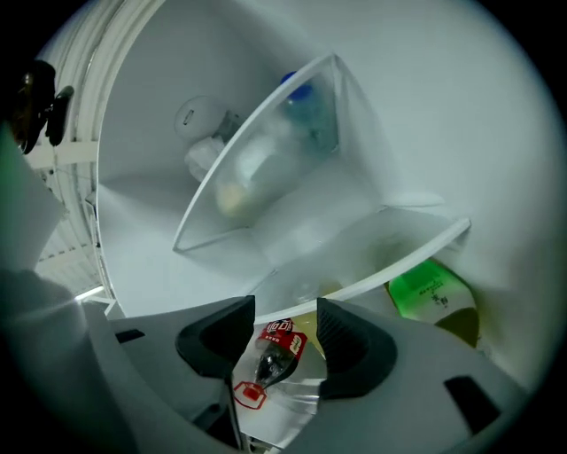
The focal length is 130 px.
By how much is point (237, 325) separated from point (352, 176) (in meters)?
0.392

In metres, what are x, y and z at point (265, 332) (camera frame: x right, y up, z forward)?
(-0.039, -0.226, 0.242)

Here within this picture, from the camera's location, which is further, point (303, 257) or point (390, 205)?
point (303, 257)

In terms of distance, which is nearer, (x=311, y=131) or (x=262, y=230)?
(x=311, y=131)

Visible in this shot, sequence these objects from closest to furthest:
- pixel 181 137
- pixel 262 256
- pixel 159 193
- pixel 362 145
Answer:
1. pixel 362 145
2. pixel 181 137
3. pixel 159 193
4. pixel 262 256

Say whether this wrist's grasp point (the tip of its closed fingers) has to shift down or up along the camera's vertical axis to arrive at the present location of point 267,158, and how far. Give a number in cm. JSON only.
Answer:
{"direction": "up", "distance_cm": 16.5}

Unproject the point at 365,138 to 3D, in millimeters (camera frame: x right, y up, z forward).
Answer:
(128, 138, 167)

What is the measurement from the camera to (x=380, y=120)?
10.6 cm

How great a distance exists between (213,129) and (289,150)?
0.688 ft

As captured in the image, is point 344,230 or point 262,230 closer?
point 344,230

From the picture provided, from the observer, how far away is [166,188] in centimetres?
29.9

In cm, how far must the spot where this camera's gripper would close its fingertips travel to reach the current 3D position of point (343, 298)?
7.8

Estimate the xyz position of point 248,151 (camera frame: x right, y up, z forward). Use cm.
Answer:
(-5.6, 12.2, 19.4)

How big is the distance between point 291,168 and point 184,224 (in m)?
0.248

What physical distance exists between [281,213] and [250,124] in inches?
12.55

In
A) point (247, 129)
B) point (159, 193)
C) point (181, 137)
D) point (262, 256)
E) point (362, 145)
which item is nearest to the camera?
point (247, 129)

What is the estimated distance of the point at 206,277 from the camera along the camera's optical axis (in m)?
0.278

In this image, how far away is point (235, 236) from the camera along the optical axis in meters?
0.418

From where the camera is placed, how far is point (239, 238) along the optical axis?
42.7 cm

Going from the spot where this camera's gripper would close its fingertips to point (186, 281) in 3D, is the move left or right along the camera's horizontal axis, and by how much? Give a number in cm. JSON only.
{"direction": "left", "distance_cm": 19.9}

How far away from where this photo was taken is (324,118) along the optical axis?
0.178m

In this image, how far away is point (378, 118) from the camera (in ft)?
0.349

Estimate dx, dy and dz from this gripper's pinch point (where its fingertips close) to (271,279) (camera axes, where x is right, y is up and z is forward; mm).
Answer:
(-29, -103, 278)

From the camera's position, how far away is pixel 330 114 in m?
0.173

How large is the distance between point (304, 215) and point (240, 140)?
300mm

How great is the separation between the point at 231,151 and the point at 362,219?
0.342 m

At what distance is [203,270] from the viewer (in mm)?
281
